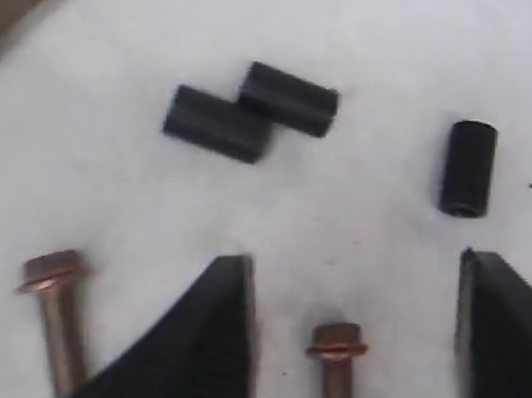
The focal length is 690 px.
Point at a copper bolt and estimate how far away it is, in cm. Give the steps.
Location: (53, 276)
Edges: (50, 255), (54, 392)
Apparent size = √((54 - 50)² + (392 - 255)²) = 137 px
Actual size ≈ 4.0 cm
Distance = focal length × actual size / apparent size = 690 × 4.0 / 137 = 20.1 cm
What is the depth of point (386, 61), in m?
0.271
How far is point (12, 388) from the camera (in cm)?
20.5
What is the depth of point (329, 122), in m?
0.242
